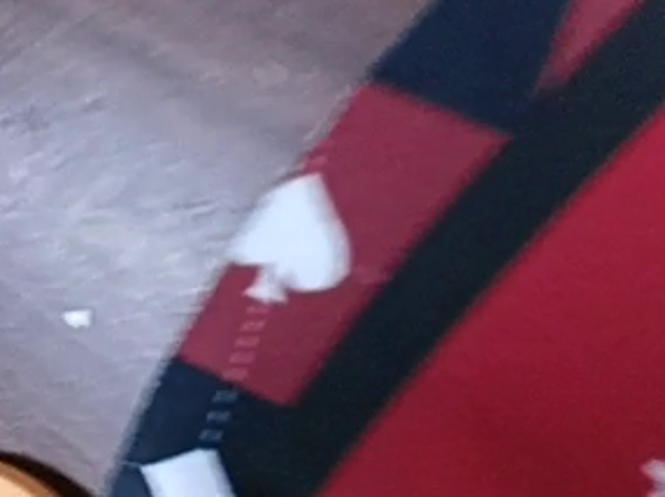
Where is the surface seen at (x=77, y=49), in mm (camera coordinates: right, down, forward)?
(-33, -26, 98)

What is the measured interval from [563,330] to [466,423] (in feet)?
0.055

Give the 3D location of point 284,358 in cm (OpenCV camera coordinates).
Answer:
(-0.6, 1.4, 9.8)

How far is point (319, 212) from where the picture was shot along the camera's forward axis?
0.303 ft

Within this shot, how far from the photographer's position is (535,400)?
3.57 inches

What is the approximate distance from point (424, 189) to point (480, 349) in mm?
20

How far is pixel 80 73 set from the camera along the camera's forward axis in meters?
0.099

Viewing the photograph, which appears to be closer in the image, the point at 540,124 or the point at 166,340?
the point at 540,124

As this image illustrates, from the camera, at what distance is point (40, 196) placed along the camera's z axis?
0.346 feet

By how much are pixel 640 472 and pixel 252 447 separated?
0.050m

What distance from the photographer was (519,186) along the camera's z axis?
0.085 metres

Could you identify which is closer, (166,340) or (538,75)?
(538,75)

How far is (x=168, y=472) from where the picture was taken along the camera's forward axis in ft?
0.357

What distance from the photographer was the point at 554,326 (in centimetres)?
8.8

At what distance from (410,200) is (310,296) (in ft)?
0.056

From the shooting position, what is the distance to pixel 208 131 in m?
0.096

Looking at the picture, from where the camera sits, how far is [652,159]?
8.0 centimetres

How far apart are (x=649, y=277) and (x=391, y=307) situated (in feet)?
0.099

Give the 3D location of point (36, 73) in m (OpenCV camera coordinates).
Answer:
(-0.040, -0.024, 0.101)

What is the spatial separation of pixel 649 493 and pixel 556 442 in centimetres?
1.4
